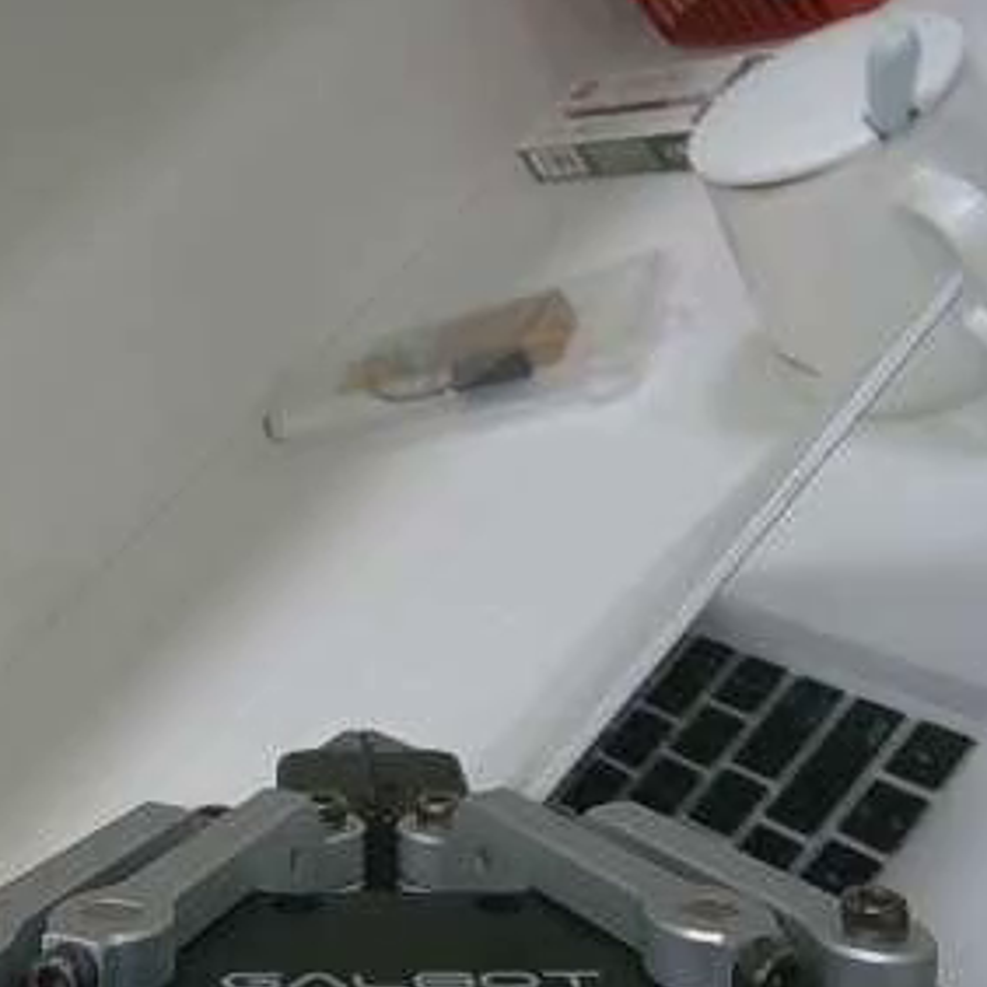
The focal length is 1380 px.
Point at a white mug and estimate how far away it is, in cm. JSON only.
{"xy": [862, 166], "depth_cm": 37.9}
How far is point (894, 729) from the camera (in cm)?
34.4
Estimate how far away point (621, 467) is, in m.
0.496
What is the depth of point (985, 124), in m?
0.385
